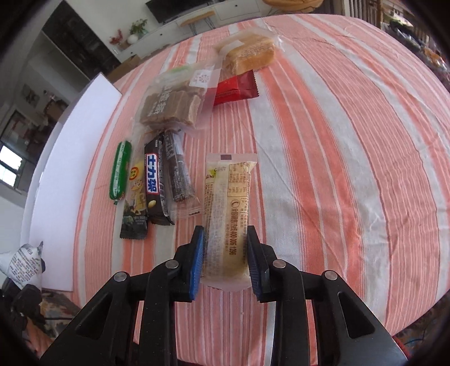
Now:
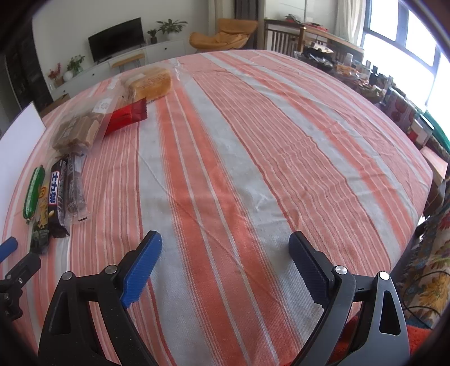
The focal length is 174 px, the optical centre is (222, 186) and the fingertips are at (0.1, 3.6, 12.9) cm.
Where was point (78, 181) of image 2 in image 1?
[183, 167]
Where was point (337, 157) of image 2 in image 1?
[435, 181]
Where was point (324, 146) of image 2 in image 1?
[428, 166]
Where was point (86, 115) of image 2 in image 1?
[182, 88]
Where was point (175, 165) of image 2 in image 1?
[300, 163]
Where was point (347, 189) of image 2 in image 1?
[435, 221]
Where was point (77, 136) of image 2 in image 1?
[175, 114]
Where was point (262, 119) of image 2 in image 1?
[378, 118]
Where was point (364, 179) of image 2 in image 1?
[447, 212]
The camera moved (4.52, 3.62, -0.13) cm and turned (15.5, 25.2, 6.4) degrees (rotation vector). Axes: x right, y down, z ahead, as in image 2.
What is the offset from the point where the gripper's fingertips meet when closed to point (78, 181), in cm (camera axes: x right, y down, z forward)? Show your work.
In image 1: (183, 167)
Lens distortion: large, but it has little effect on this depth
Corrected for the turn = (183, 167) rotated by (-15.5, -25.2, -6.4) degrees = (86, 227)
Parallax in y = 227 - 181 = 46 px
Pixels from centre = 227 - 186 = 41 px
Depth = (focal length * move down - pixels from centre * move ahead) / parallax = (174 * 3.62 - 41 * (-0.13)) / 46 = (629.88 - (-5.33)) / 46 = 635.21 / 46 = 13.8 cm
Right of the camera ≈ -15.4 cm
Down from the camera ≈ -0.5 cm
Offset = (right, down, depth) - fingertips = (-15.4, -0.5, 13.8) - (0.1, 3.6, 12.9) = (-15.5, -4.1, 0.9) cm
Between the fingers? no
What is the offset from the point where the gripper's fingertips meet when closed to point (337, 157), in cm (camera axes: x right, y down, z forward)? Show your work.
In image 1: (435, 181)
Lens distortion: too large to triangulate
Depth by eye ≈ 16.1 cm
Right of the camera ≈ 12.8 cm
Down from the camera ≈ -3.2 cm
Offset = (right, down, depth) - fingertips = (12.8, -3.2, 16.1) - (0.1, 3.6, 12.9) = (12.7, -6.8, 3.2) cm
Between the fingers? no
